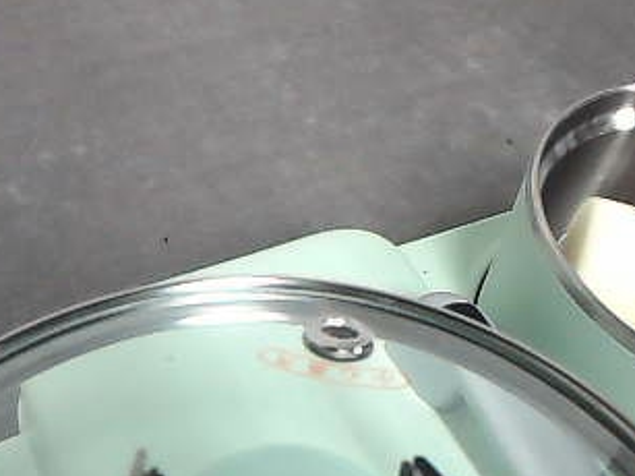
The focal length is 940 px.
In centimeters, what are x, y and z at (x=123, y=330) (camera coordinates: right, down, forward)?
(-3.8, 1.8, 18.3)

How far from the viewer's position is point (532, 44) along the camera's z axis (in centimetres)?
64.8

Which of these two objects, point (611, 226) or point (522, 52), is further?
point (522, 52)

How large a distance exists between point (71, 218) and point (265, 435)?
34.8 centimetres

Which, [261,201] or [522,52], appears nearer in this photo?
[261,201]

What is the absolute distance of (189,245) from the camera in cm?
49.5

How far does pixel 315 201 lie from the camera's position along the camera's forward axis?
528 millimetres

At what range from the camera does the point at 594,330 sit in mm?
327

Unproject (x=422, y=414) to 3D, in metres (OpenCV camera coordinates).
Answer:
(0.021, 0.035, 0.185)

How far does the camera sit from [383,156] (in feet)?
1.836

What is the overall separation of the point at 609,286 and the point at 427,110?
0.842 feet

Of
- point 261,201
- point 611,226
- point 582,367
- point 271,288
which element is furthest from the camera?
point 261,201

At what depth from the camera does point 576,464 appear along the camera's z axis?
0.182 m

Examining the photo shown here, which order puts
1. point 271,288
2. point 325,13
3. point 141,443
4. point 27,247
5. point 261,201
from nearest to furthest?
point 141,443, point 271,288, point 27,247, point 261,201, point 325,13

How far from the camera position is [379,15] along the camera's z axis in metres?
0.647

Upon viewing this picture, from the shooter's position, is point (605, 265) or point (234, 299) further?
point (605, 265)

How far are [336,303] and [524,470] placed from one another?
5.0 centimetres

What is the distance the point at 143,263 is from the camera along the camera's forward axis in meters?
0.483

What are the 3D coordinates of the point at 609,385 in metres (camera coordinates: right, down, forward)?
(0.103, 0.052, 0.334)

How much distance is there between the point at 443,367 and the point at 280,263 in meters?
0.199

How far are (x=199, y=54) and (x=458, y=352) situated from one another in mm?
442

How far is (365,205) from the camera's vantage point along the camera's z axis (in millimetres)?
531

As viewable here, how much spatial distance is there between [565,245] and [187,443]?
23.9cm
